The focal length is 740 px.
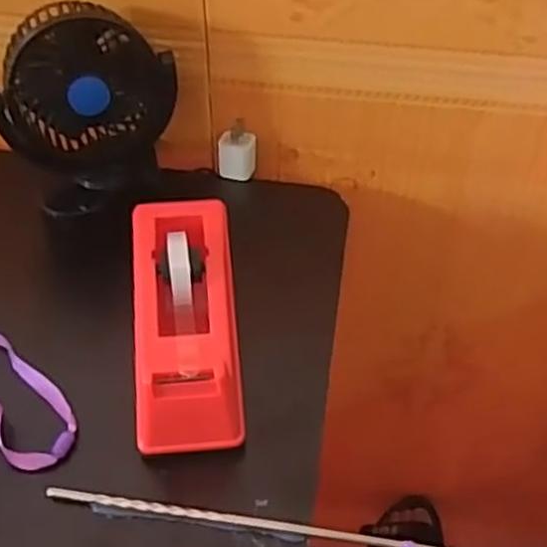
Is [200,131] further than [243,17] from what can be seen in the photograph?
Yes

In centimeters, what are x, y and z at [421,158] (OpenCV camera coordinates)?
(12.1, -9.3, 61.3)

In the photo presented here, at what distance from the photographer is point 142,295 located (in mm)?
438

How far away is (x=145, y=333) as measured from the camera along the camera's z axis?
427mm

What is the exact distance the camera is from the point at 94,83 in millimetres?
516

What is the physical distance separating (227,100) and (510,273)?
299 millimetres

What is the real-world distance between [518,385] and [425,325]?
0.493ft

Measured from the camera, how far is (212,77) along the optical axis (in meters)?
0.583

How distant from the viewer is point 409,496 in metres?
0.987

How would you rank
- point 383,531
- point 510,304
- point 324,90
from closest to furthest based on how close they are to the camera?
point 324,90 < point 510,304 < point 383,531

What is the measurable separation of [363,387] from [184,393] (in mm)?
493

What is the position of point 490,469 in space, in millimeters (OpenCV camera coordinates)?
(280, 253, 933)

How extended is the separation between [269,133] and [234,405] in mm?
269

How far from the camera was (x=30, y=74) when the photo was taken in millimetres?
518

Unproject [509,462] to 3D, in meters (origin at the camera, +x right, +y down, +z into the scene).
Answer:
(0.299, 0.240, 0.919)

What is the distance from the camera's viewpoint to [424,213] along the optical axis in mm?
646

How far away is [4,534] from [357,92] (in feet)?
1.300

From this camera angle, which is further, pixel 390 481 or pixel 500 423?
pixel 390 481

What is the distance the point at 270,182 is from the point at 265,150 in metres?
0.027

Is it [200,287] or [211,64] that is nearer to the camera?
[200,287]

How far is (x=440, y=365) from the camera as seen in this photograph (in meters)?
0.800

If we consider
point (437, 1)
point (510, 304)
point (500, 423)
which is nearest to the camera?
point (437, 1)

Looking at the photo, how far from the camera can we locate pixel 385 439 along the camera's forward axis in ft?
3.058
